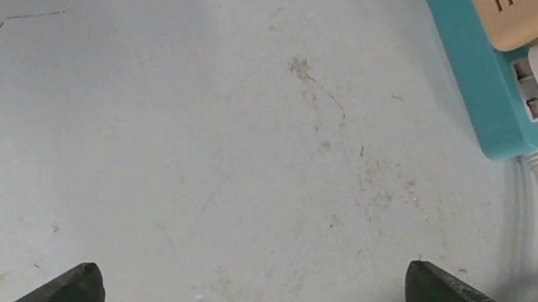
To come at the blue power strip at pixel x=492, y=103 from its side facing away from the gripper, should you approach it from its right or left, in the camera's view?
A. right
B. left
A
If the camera swivels sideways, in which direction, left or right, does the blue power strip get centred before it is lost?
A. left
B. right
B
